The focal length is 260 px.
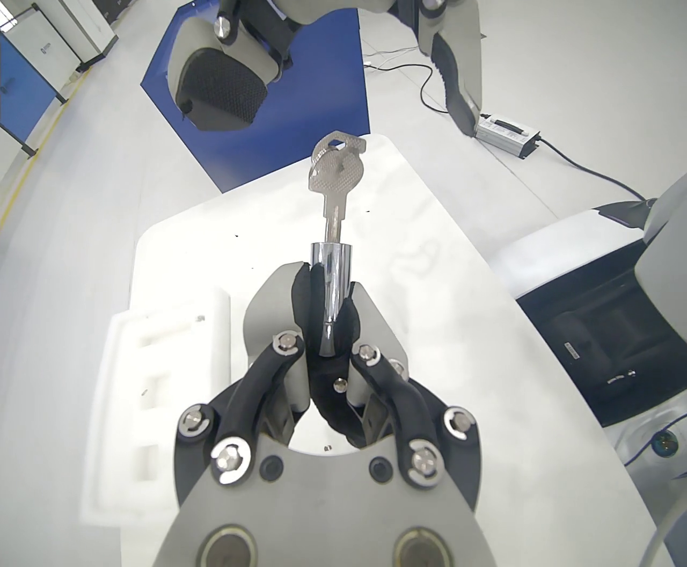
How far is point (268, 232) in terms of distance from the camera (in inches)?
19.04

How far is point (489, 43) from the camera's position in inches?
66.12

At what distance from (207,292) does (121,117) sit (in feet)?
11.02

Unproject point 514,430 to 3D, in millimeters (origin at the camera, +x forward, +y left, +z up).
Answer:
(265, -201, -153)

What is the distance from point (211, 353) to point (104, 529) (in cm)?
118.1

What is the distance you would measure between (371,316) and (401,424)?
0.152 ft

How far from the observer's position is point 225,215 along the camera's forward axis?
0.54 metres

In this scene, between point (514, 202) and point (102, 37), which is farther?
point (102, 37)

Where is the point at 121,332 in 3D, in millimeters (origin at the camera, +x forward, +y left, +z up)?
(409, 342, -72)

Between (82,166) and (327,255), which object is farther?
(82,166)

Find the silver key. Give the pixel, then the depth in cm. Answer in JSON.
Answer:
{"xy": [336, 171], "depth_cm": 11.8}

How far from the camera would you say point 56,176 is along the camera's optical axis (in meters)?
2.30

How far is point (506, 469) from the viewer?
25.1 cm

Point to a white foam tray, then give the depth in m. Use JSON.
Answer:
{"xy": [123, 375], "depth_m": 0.371}

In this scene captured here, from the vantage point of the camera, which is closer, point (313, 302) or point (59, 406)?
point (313, 302)

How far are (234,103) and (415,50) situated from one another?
8.212 ft

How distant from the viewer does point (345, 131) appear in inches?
23.46

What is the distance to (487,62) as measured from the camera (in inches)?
62.24

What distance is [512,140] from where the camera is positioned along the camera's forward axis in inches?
45.30
